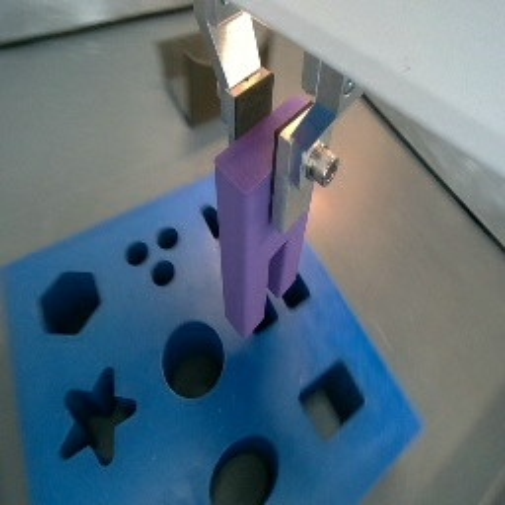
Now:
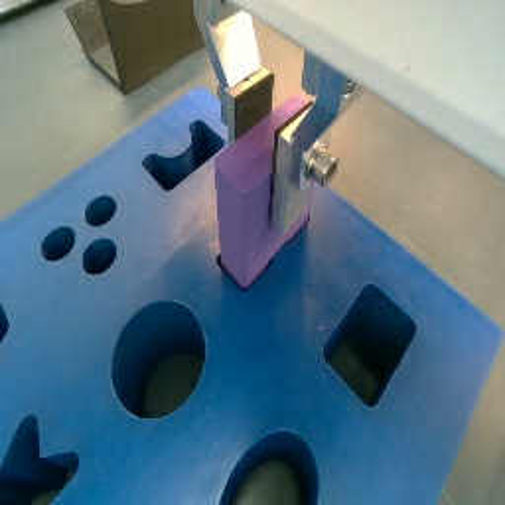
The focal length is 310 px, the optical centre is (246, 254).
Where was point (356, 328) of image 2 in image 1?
[328, 384]
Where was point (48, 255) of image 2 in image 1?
[128, 259]
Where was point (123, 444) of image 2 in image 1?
[163, 407]
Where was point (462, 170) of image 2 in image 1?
[443, 288]
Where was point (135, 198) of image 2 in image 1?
[192, 237]
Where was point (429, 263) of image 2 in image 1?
[396, 354]
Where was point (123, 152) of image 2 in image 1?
[188, 196]
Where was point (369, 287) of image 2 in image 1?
[340, 360]
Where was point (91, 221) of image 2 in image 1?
[160, 244]
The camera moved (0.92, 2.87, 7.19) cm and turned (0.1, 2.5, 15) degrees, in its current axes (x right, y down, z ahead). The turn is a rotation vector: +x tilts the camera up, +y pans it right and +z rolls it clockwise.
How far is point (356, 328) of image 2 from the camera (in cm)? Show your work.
Match in image 1: (328, 384)
Lens distortion: small, but non-square pixels can throw off triangulation
Depth: about 18.4 cm
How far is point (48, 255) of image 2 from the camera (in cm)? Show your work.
Match in image 1: (128, 259)
Lens distortion: small
Without the rotation = (128, 259) rotated by (-0.1, -2.5, -15) degrees = (118, 292)
Parallax in x = 118 - 48 = 70 px
Pixels from centre = 118 - 246 = -128 px
Depth = (focal length * move right - pixels from centre * move ahead) / parallax = (310 * 0.92 - (-128) * 7.19) / 70 = (285.2 - (-920.32)) / 70 = 1205.52 / 70 = 17.2 cm
